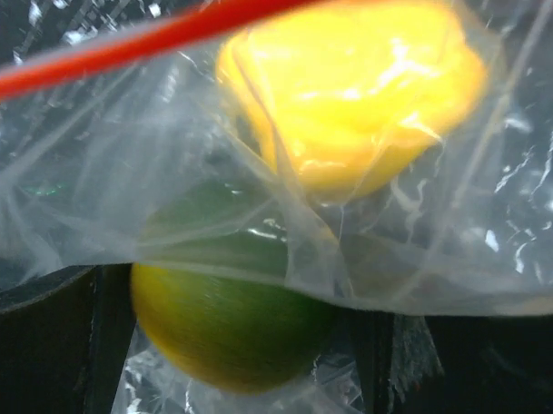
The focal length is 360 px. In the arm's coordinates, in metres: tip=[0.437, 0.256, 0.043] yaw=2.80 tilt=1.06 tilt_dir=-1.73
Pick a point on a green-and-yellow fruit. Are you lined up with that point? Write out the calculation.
Green-and-yellow fruit: pixel (231, 319)
Going straight down, the gripper lands at: (260, 241)
Gap right in the picture ≈ 0.010 m (measured in the arm's xy plane; from this camera angle, the point appears left of the landing spot)
Gap up in the picture ≈ -0.025 m
Picture right, in the arm's axes = (cos(yaw), sin(yaw)) = (cos(2.80), sin(2.80)) = (-0.942, 0.335)
Picture up, in the arm's axes = (-sin(yaw), cos(yaw)) = (-0.335, -0.942)
Move = gap right × picture right + gap up × picture up = 0.010 × (-0.942, 0.335) + (-0.025) × (-0.335, -0.942) = (-0.001, 0.027) m
Target = tip + move = (0.437, 0.256) + (-0.001, 0.027) = (0.436, 0.283) m
Distance to move = √((-0.001)² + 0.027²) = 0.027 m
Lined up (within 0.02 m)? 0.027 ≥ 0.02, so no
